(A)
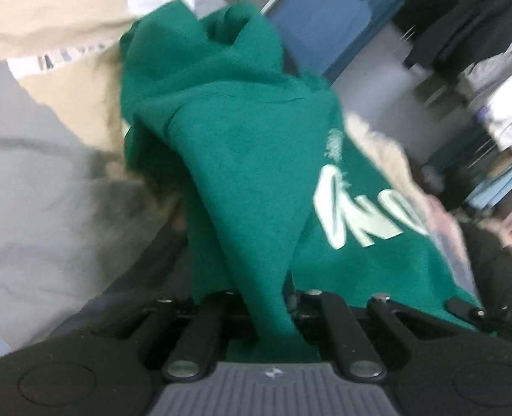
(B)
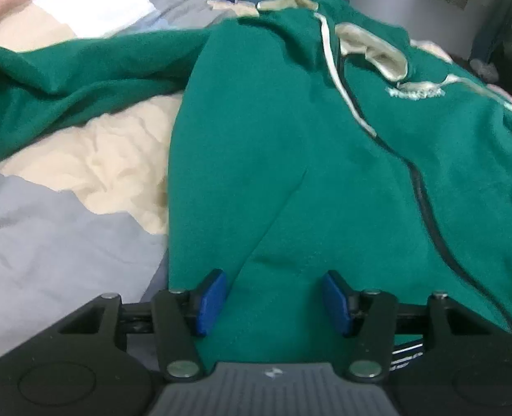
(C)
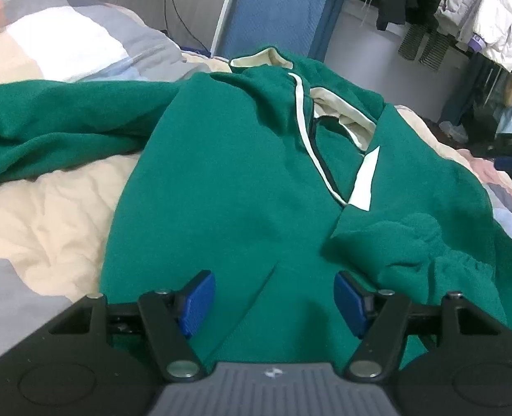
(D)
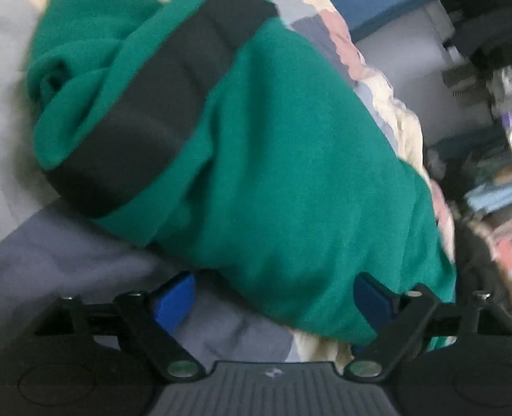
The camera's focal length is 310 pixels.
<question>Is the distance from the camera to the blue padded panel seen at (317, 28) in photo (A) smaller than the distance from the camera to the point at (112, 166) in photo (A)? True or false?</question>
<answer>False.</answer>
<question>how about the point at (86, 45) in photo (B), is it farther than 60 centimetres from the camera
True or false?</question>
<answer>False.</answer>
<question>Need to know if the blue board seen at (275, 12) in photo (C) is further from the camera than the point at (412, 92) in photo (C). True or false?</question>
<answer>False.</answer>
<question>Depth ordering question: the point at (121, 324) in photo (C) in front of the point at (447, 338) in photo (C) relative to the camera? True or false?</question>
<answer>False.</answer>
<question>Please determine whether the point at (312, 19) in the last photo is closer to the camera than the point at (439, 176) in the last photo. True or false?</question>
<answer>True.</answer>
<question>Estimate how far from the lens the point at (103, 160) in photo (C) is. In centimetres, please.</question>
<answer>28.9 centimetres.</answer>
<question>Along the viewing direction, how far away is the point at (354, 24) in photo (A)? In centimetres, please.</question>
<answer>119.5 centimetres.</answer>
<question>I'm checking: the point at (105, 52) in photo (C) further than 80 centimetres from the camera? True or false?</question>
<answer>False.</answer>
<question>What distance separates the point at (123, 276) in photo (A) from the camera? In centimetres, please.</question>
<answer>20.1 centimetres.</answer>
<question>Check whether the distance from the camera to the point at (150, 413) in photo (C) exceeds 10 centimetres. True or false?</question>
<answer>False.</answer>
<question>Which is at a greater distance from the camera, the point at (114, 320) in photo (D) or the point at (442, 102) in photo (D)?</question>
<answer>The point at (442, 102) in photo (D).</answer>
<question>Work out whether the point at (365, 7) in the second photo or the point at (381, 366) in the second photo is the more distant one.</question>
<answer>The point at (365, 7) in the second photo.</answer>
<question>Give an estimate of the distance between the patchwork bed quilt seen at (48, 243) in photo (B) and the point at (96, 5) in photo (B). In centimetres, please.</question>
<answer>45.0 centimetres.</answer>
